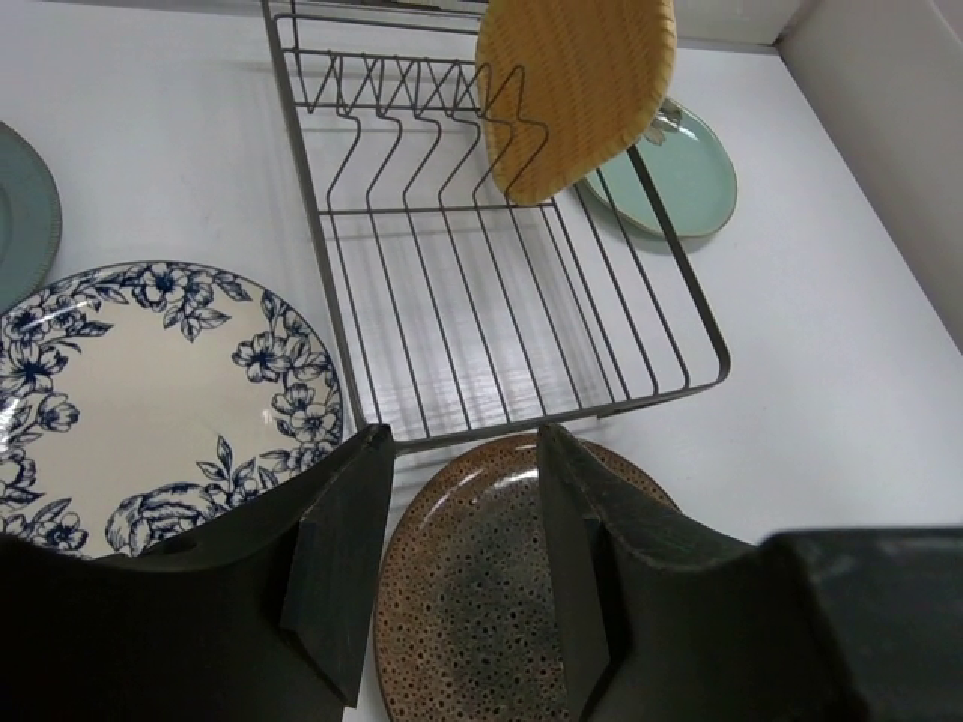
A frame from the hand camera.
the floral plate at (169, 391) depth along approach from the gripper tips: 0.140 meters.
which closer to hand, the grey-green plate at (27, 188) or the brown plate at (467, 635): The brown plate.
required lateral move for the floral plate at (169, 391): Left.
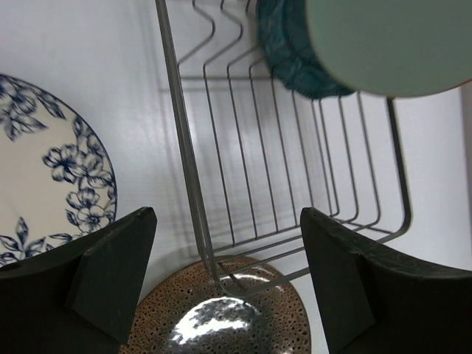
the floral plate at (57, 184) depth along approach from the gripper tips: 0.082 meters.
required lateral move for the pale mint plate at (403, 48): Right.
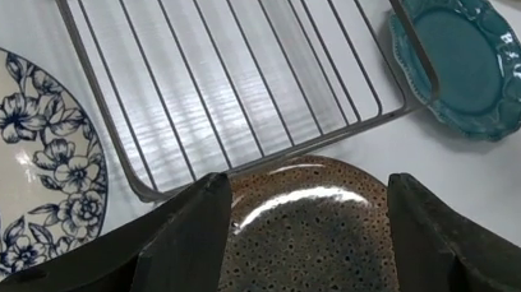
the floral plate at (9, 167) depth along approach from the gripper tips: 0.109 meters.
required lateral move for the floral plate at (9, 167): Left.
